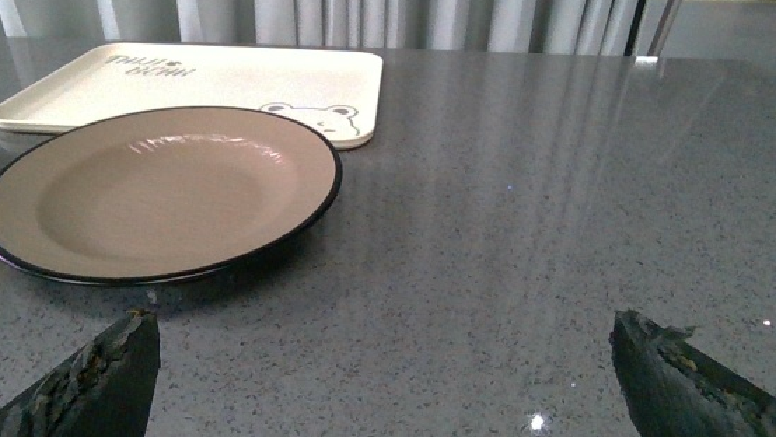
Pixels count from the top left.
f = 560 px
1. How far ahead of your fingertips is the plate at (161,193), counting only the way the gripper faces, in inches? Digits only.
11
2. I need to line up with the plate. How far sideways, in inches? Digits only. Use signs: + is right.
-5
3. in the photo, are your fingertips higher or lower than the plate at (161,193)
lower
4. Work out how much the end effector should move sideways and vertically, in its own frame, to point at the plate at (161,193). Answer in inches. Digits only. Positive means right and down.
(-5, 5)
